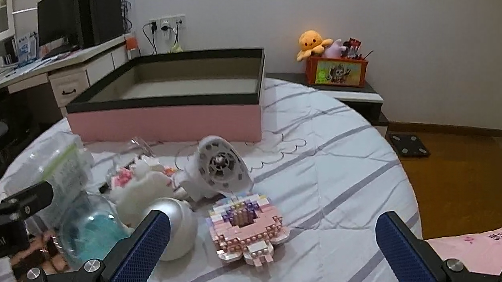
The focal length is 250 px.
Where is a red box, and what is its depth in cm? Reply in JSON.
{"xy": [321, 71], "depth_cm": 122.5}
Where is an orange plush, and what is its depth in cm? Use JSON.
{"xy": [310, 42], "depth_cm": 118.5}
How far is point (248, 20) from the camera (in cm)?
126.0
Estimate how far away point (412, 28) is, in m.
1.249
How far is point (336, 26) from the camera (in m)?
1.275
